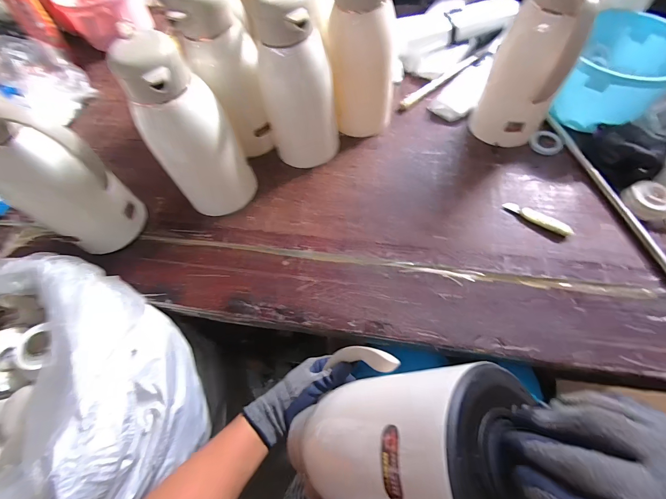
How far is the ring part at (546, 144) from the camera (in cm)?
63.2
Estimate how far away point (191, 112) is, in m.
0.445
